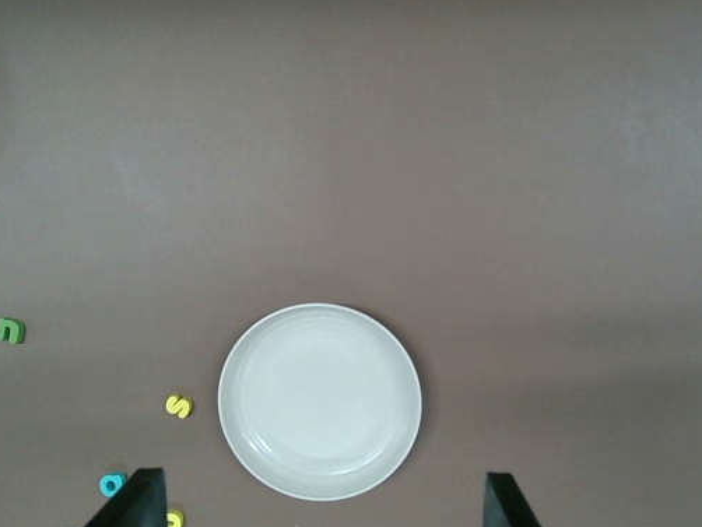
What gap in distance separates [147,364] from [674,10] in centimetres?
61.4

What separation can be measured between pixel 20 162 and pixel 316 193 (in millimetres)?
302

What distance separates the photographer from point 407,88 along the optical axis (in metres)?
0.522

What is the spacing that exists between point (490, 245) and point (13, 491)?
1.850 ft

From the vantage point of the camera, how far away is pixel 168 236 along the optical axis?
0.547 m

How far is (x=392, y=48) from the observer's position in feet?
1.710

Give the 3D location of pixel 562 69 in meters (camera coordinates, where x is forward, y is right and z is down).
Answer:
(0.510, 0.200, -0.183)

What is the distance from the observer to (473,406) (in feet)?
1.746

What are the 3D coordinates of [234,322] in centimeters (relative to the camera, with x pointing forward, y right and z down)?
(54.6, -11.7, 5.9)

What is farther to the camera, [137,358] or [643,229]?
[137,358]

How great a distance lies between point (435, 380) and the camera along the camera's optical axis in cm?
53.4

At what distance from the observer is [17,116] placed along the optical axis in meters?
0.552

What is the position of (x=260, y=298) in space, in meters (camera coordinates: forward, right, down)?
(0.543, -0.090, 0.035)

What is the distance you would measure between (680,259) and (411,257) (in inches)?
10.19

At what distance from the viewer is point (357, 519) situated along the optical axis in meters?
0.548

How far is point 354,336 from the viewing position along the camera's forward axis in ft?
1.732

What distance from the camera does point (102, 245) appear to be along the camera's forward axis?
55.2 cm

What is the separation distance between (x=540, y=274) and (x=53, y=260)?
1.602 ft

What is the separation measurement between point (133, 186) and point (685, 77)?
54.1cm

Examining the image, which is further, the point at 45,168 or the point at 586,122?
the point at 45,168
